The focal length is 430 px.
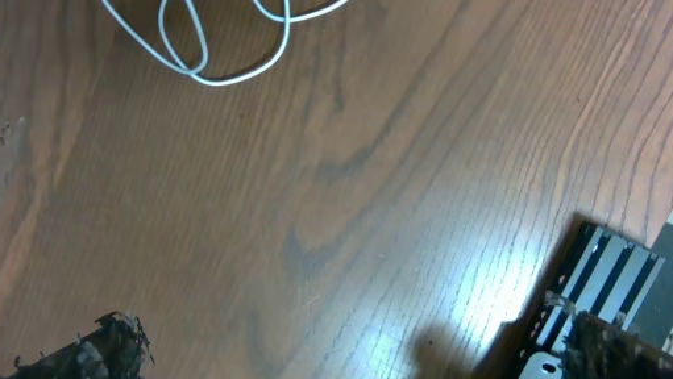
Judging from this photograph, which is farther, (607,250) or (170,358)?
(170,358)

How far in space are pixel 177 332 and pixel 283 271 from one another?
0.335ft

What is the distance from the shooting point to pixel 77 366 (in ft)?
0.247

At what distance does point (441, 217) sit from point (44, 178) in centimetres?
31.6

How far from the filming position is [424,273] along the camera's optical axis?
0.340 metres

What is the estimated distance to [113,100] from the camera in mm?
333

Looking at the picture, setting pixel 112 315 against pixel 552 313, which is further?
pixel 112 315

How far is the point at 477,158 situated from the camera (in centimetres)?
33.2

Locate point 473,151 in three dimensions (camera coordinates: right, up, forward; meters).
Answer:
(0.107, 0.029, 0.332)

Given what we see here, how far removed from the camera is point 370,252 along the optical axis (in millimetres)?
339

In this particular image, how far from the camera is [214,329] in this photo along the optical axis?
34.6 centimetres

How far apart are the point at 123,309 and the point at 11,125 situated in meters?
0.169

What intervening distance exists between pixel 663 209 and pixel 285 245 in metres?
0.303

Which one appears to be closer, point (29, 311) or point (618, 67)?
point (618, 67)

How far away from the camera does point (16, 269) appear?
345mm

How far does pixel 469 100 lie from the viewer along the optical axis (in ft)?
1.080

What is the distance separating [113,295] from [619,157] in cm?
41.9

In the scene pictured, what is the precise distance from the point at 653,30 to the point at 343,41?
0.238m

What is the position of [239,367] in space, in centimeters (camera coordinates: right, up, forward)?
(-8.0, -14.7, 34.8)

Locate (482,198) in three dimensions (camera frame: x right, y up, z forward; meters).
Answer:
(0.115, -0.007, 0.335)

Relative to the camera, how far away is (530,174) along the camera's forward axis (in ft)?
1.091
